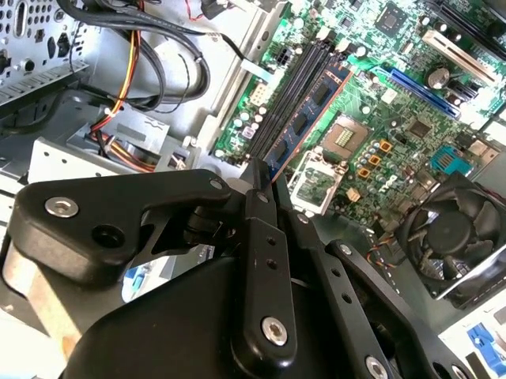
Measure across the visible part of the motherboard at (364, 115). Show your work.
Real size ≈ 28.2 cm
Edges: (232, 115), (500, 115)
Apparent size = 500 - 232 = 268 px
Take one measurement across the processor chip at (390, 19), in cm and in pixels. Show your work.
Real size ≈ 2.3 cm
Edges: (381, 13), (401, 27)
Apparent size = sqrt((401 - 381)^2 + (27 - 13)^2) = 24 px
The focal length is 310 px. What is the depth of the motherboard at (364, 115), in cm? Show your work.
Distance = focal length * real size / apparent size = 310 * 28.2 / 268 = 32.6 cm
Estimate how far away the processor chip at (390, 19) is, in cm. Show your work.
Distance = focal length * real size / apparent size = 310 * 2.3 / 24 = 29.7 cm
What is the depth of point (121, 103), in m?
0.260
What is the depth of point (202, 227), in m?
0.108
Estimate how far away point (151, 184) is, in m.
0.092
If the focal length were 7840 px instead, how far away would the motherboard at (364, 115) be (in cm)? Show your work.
Distance = focal length * real size / apparent size = 7840 * 28.2 / 268 = 825.0 cm
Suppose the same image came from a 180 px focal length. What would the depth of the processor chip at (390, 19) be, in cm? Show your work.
Distance = focal length * real size / apparent size = 180 * 2.3 / 24 = 17.2 cm
